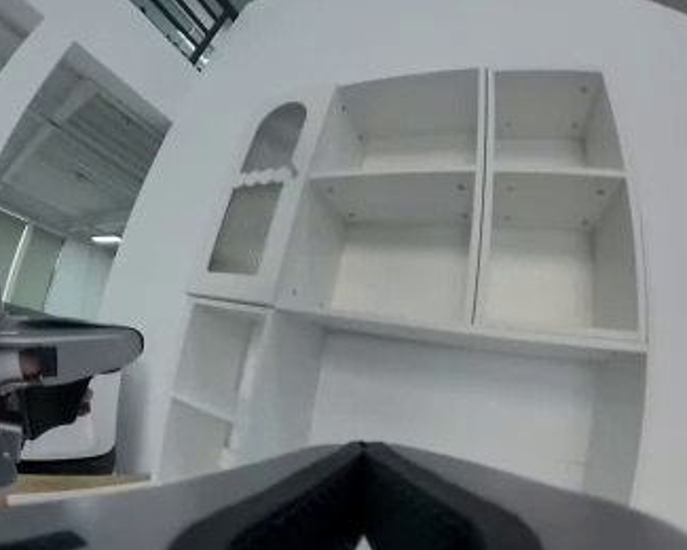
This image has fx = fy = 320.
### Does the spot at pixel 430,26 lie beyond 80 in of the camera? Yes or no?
no

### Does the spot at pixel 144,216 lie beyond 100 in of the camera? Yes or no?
no

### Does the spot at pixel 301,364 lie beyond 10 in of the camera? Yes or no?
yes

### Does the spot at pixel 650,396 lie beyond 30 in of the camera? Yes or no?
no

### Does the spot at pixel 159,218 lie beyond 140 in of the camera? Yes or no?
no

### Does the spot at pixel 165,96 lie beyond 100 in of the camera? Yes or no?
no

